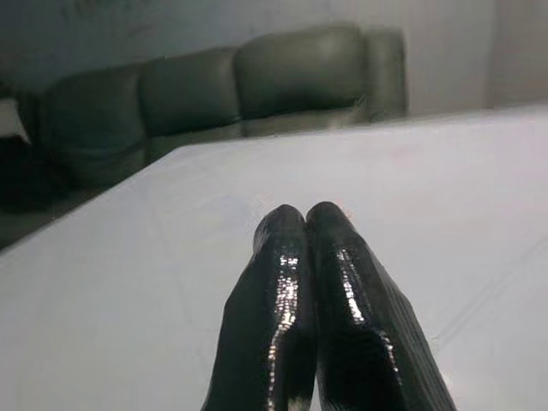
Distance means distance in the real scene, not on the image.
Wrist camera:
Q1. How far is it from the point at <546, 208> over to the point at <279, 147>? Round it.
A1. ~57 centimetres

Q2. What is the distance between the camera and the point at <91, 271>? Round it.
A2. Looks like 35 centimetres.

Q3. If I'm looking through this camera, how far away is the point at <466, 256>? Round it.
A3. Its depth is about 29 centimetres.

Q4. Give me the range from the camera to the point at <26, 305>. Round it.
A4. Depth: 31 centimetres.

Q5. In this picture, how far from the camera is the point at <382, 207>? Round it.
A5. 38 centimetres.

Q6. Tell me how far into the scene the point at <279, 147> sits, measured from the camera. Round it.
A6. 82 centimetres.

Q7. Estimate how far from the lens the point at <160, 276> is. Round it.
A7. Roughly 32 centimetres.

